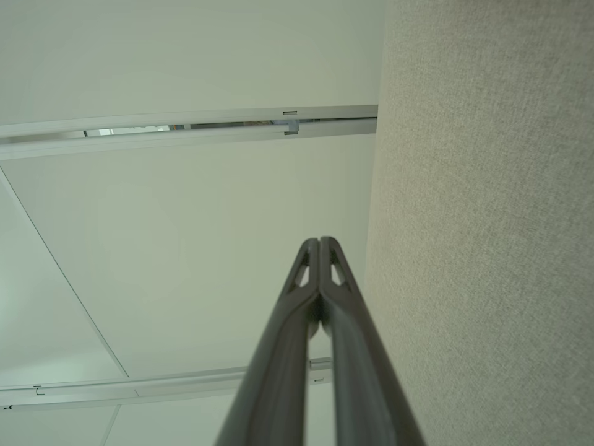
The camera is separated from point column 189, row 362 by 49.8 in.
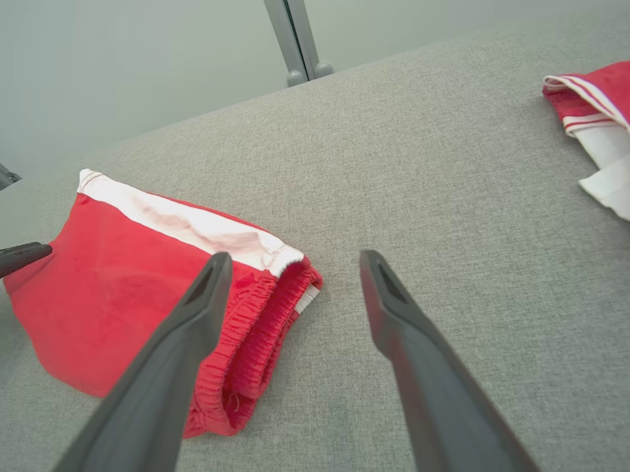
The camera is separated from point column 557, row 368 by 6.7 in.
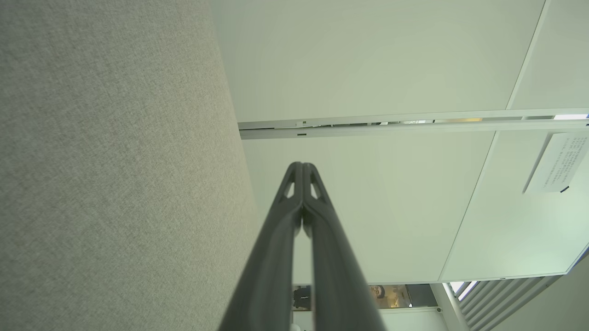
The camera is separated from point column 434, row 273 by 46.0 in.
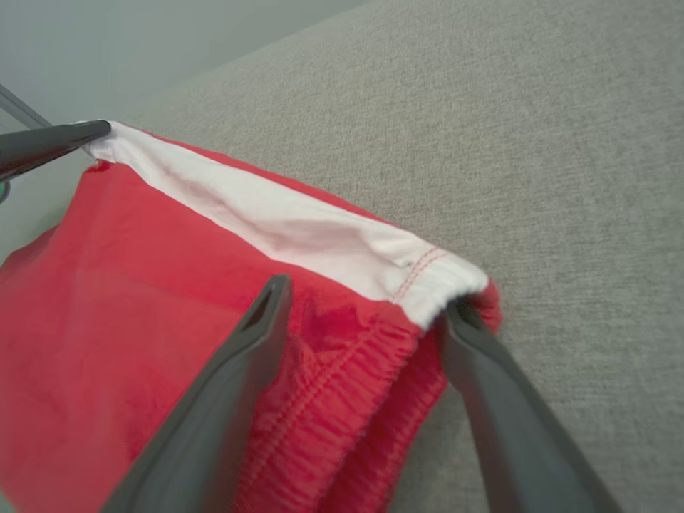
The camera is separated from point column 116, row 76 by 31.5 in.
